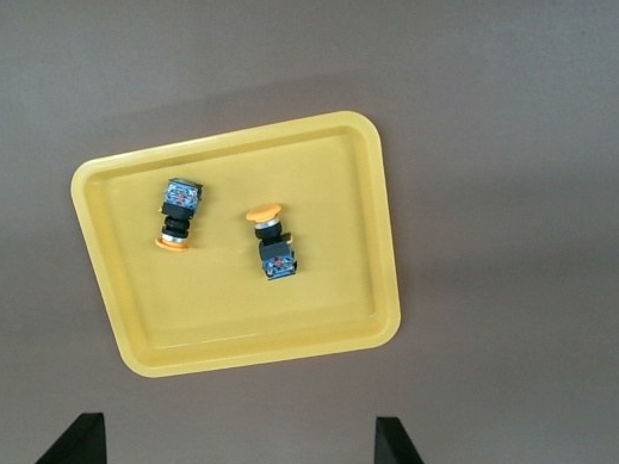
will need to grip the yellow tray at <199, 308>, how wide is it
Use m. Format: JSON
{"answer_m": 0.330}
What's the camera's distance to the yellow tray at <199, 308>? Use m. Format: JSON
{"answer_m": 0.561}
